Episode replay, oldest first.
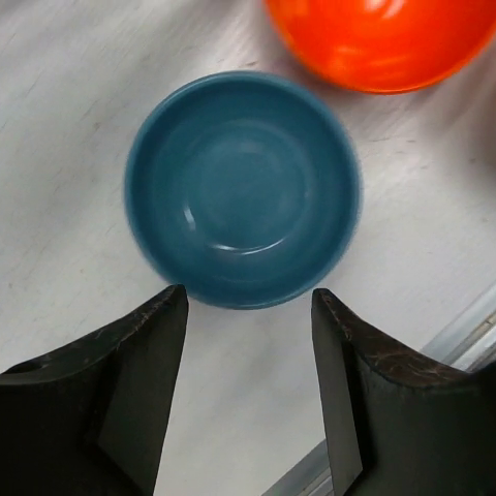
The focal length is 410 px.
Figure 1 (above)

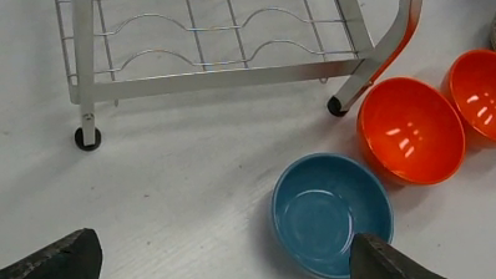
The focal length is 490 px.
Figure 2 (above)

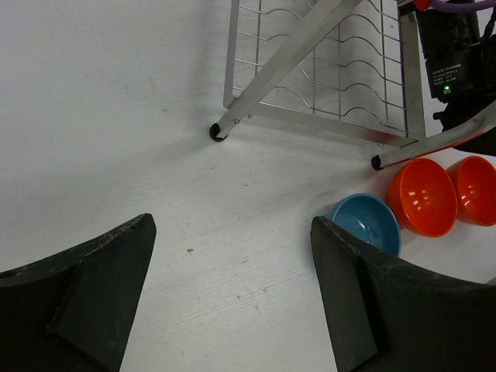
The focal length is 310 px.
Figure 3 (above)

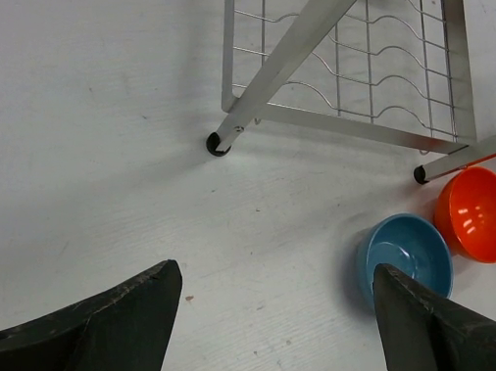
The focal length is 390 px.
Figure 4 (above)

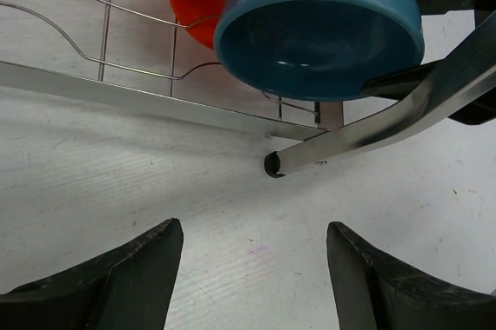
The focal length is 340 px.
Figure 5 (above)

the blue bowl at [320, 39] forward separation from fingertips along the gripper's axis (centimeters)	12.8
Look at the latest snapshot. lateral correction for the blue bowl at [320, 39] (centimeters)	right by 3.9
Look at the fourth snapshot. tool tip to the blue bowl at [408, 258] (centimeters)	32.5
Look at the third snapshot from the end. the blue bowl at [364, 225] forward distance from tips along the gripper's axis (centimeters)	15.2
